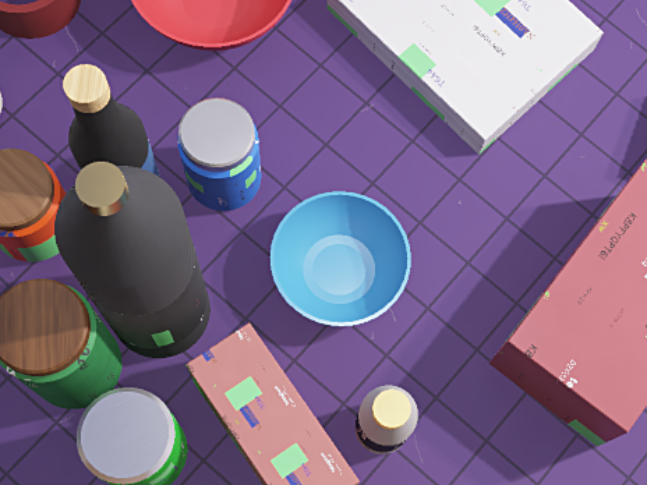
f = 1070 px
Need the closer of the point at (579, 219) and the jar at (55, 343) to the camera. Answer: The jar at (55, 343)
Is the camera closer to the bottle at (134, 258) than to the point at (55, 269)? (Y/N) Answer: Y
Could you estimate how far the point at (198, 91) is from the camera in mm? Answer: 1031 millimetres
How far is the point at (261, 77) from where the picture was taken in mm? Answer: 1037 millimetres
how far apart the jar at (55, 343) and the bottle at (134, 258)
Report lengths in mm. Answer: 128 millimetres
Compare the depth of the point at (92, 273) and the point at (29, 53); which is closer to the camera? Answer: The point at (92, 273)
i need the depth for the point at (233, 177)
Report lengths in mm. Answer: 916 millimetres
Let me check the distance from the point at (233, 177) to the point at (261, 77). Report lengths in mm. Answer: 160 millimetres
